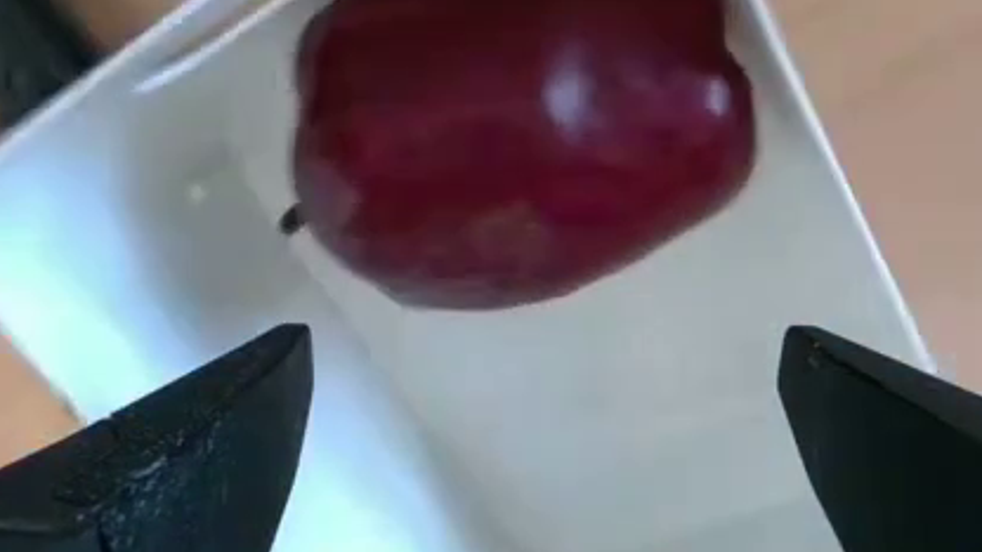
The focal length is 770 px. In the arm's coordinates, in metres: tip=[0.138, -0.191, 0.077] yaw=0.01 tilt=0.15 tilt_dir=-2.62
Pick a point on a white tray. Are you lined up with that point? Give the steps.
White tray: pixel (551, 491)
Going straight down, the gripper lands at: (549, 282)
Error right in the picture ≈ 0.001 m
Error up in the picture ≈ -0.107 m
Picture right, in the arm's axes = (cos(yaw), sin(yaw)) = (cos(0.01), sin(0.01)) = (1.000, 0.010)
Picture up, in the arm's axes = (-sin(yaw), cos(yaw)) = (-0.010, 1.000)
Move = error right × picture right + error up × picture up = 0.001 × (1.000, 0.010) + (-0.107) × (-0.010, 1.000) = (0.002, -0.107) m
Target = tip + move = (0.138, -0.191) + (0.002, -0.107) = (0.140, -0.298) m
Distance to move = √(0.002² + (-0.107)²) = 0.107 m
Lined up (within 0.02 m)? 0.107 ≥ 0.02, so no
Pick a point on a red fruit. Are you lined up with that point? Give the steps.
Red fruit: pixel (525, 130)
Going straight down, the gripper lands at: (549, 282)
Error right in the picture ≈ -0.005 m
Error up in the picture ≈ 0.028 m
Picture right, in the arm's axes = (cos(yaw), sin(yaw)) = (cos(0.01), sin(0.01)) = (1.000, 0.010)
Picture up, in the arm's axes = (-sin(yaw), cos(yaw)) = (-0.010, 1.000)
Move = error right × picture right + error up × picture up = -0.005 × (1.000, 0.010) + 0.028 × (-0.010, 1.000) = (-0.005, 0.028) m
Target = tip + move = (0.138, -0.191) + (-0.005, 0.028) = (0.133, -0.163) m
Distance to move = √((-0.005)² + 0.028²) = 0.028 m
Lined up (within 0.02 m)? 0.028 ≥ 0.02, so no
